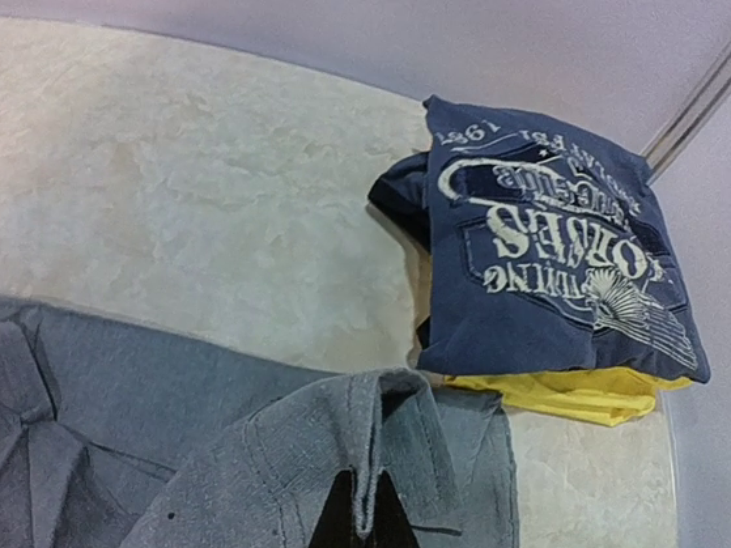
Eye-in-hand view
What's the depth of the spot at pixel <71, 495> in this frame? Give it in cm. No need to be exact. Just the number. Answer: 19
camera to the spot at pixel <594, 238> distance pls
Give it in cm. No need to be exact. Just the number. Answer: 31
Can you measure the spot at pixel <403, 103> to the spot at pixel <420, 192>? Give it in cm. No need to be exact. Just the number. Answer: 20
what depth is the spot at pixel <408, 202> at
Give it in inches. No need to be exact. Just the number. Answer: 14
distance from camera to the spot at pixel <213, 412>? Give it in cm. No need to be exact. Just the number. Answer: 25
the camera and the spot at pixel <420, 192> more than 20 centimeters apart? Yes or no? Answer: Yes
